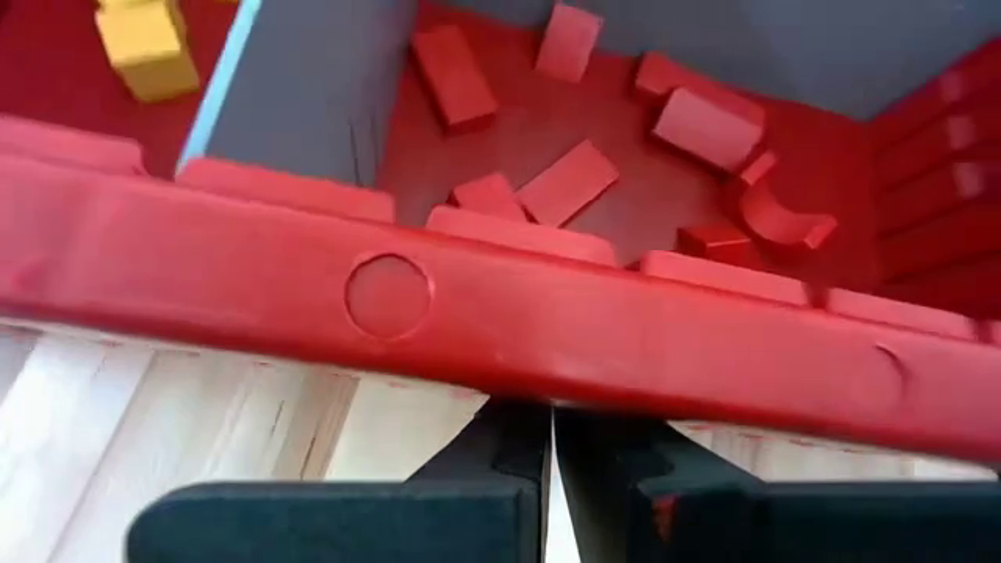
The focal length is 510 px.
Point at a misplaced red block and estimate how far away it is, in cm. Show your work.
Position in the image: (574, 24)
Opposite edges: (545, 35), (590, 52)
Apparent size = sqrt((590 - 545)^2 + (52 - 35)^2) = 48 px
Real size: about 2.8 cm
Depth = focal length * real size / apparent size = 510 * 2.8 / 48 = 29.8 cm
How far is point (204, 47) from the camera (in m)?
0.268
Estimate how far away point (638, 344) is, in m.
0.060
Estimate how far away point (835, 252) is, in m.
0.295
